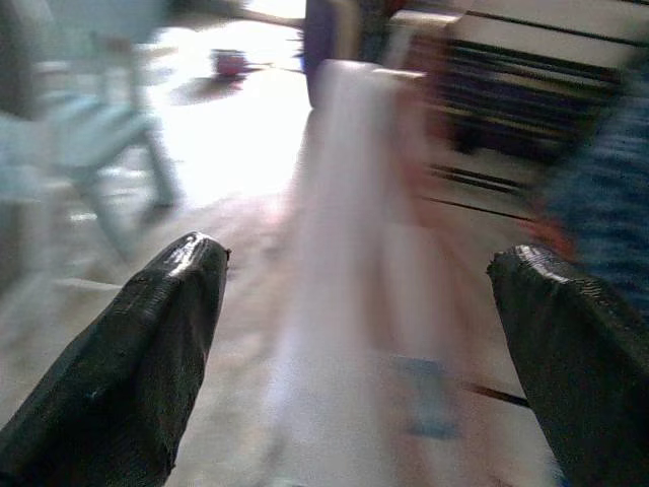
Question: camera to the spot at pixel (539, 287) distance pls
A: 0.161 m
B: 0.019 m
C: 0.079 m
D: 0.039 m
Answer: C: 0.079 m

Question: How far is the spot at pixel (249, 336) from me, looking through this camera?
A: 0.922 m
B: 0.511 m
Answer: A: 0.922 m

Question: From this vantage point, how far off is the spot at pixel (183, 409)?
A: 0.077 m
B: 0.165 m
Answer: A: 0.077 m

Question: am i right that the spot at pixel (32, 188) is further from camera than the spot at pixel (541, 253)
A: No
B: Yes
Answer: B: Yes

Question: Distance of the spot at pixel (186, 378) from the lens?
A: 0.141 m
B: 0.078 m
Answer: B: 0.078 m

